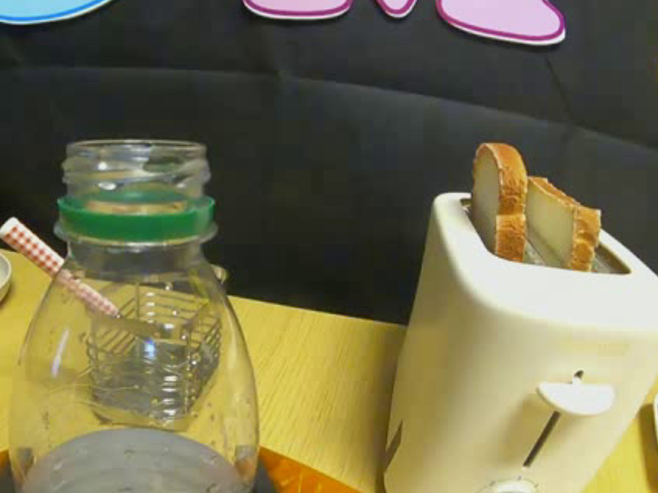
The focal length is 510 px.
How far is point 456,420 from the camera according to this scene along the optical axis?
8.43 inches

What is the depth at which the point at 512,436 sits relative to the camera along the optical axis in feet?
0.679

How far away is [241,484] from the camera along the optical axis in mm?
107

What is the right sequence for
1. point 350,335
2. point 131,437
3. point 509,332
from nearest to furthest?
point 131,437 → point 509,332 → point 350,335

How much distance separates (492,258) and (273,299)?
0.377m

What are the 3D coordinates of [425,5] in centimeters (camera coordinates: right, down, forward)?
(12.0, -26.9, 46.0)

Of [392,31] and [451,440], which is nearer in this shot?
[451,440]

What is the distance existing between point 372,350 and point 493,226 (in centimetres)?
20.8

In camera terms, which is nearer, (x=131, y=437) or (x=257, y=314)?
(x=131, y=437)

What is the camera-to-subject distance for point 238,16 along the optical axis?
47.8 cm

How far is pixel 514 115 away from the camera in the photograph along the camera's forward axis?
1.601ft

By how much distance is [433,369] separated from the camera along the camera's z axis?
238 millimetres

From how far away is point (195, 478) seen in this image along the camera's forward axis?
0.095 meters

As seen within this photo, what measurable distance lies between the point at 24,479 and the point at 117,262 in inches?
2.51

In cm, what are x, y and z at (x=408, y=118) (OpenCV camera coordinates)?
(8.7, -14.3, 50.0)

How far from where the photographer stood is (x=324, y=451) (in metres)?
0.290

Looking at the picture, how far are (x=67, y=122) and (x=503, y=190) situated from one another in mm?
506
